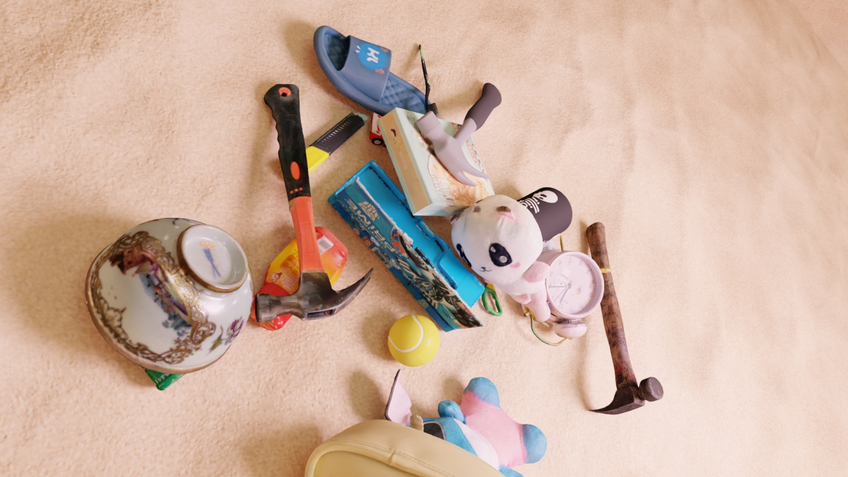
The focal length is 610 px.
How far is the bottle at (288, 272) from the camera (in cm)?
70.9
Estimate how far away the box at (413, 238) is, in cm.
78.9
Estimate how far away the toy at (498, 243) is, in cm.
83.8
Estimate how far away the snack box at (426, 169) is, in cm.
86.7
